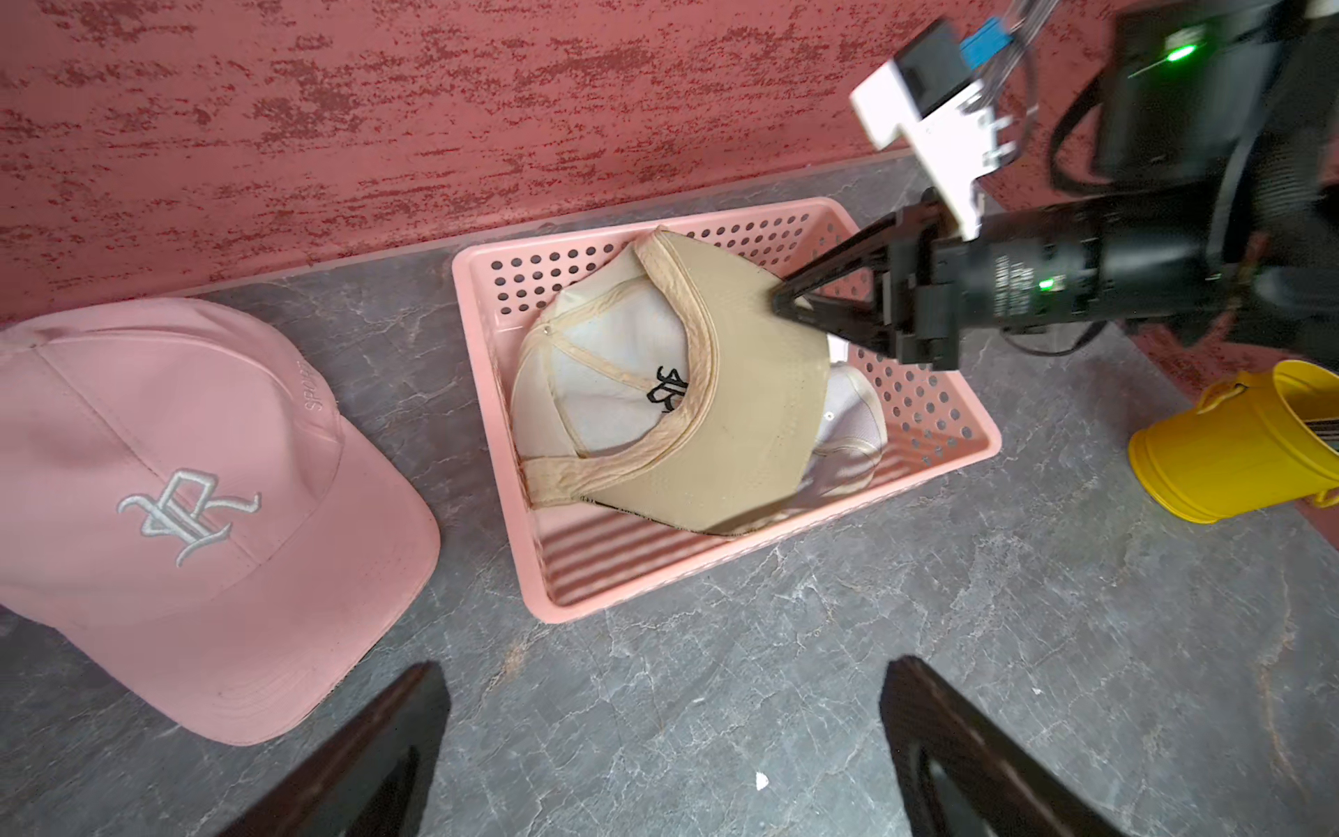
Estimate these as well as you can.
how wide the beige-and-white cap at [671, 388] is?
around 22.5cm

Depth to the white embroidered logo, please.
around 23.3cm

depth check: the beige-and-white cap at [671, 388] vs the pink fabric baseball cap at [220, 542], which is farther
the beige-and-white cap

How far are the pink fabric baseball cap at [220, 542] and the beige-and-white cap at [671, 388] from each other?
around 27.8cm

